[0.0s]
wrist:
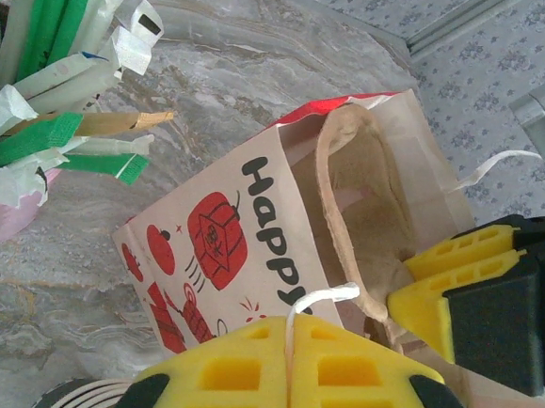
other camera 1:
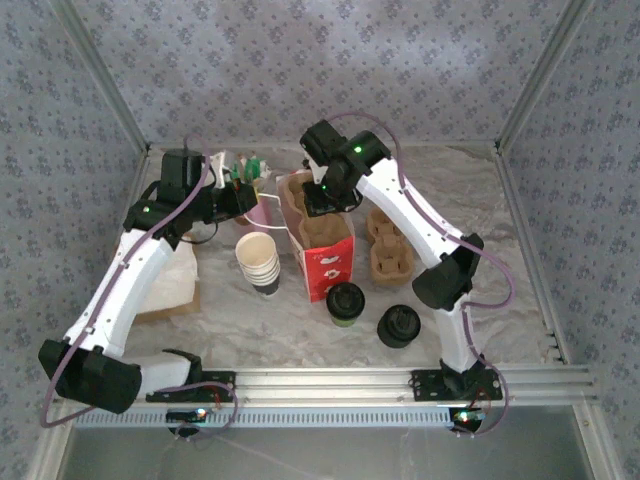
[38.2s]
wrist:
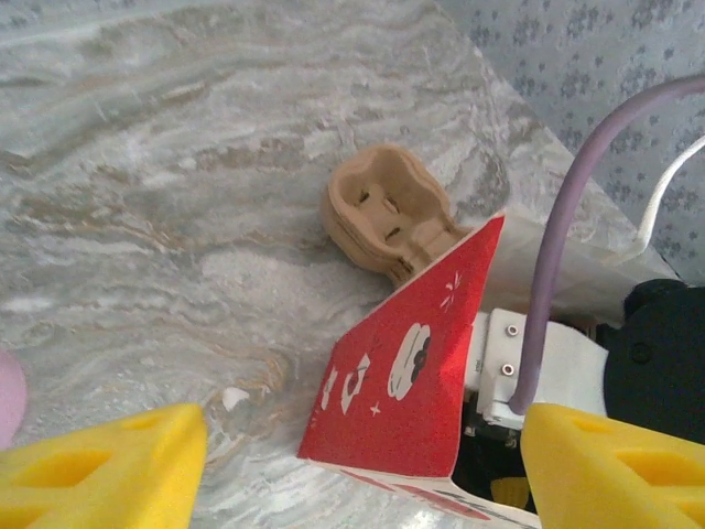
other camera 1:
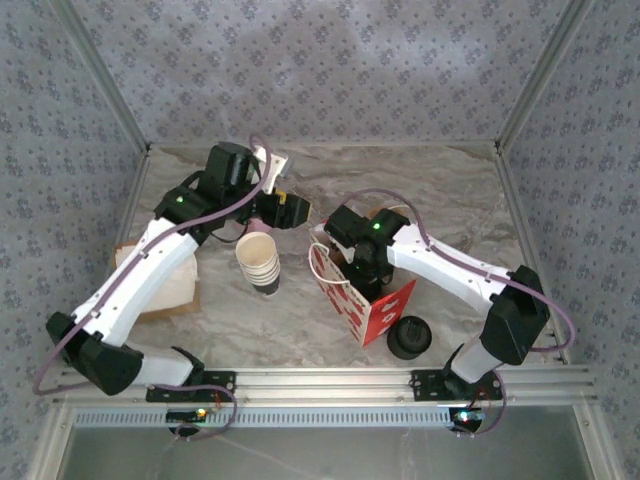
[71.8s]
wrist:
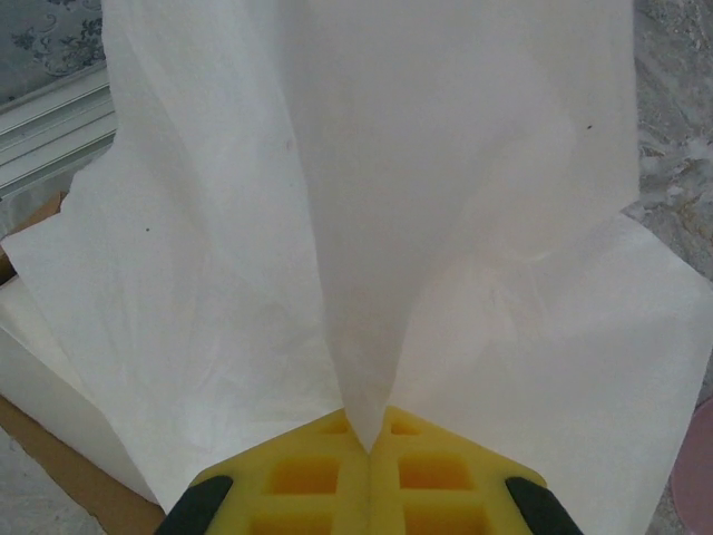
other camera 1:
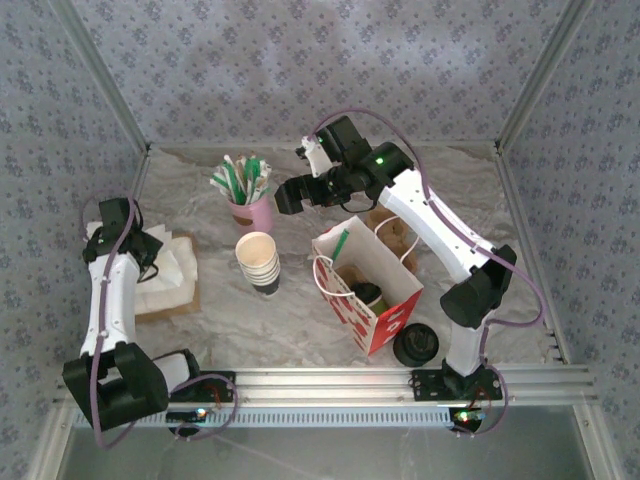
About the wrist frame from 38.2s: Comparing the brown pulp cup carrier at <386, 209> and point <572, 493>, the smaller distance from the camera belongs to point <572, 493>.
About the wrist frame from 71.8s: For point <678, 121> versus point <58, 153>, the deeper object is point <678, 121>.
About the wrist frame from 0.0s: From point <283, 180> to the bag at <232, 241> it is 5 centimetres.
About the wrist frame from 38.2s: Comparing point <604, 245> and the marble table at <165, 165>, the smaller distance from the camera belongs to the marble table at <165, 165>.
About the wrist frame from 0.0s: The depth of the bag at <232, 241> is 19 centimetres.
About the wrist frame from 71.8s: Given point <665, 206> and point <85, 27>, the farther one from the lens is point <665, 206>.
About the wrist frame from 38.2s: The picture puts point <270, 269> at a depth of 42 centimetres.
